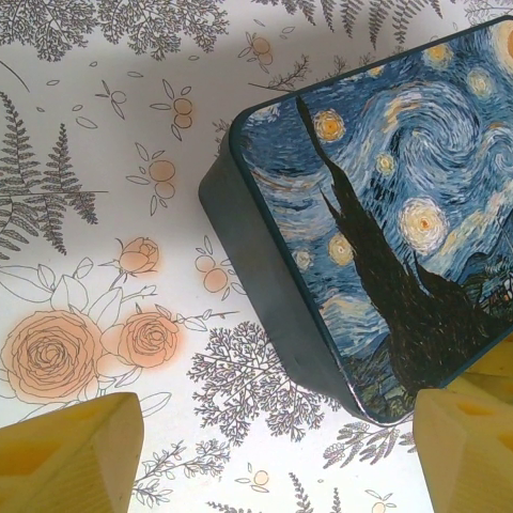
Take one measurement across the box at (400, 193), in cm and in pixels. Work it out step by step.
Real span ≈ 12.6 cm
Endpoints: (346, 74), (476, 359)
Apparent span = √((476 - 346)² + (359 - 74)²) = 313 px
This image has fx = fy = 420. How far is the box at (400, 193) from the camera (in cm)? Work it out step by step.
Distance = focal length × real span / apparent span = 420 × 12.6 / 313 = 16.9 cm
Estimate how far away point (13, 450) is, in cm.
7.1
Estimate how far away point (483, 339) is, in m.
0.172
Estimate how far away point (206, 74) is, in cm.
22.3
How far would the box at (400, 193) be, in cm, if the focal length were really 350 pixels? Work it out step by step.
Distance = focal length × real span / apparent span = 350 × 12.6 / 313 = 14.1 cm
